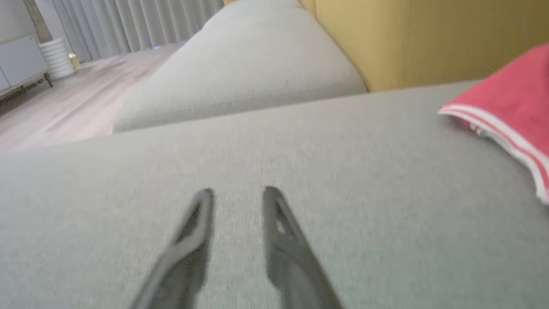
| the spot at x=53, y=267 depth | 22 cm |
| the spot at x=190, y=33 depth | 360 cm |
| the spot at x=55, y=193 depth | 32 cm |
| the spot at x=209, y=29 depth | 137 cm |
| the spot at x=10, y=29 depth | 266 cm |
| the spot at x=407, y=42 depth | 55 cm |
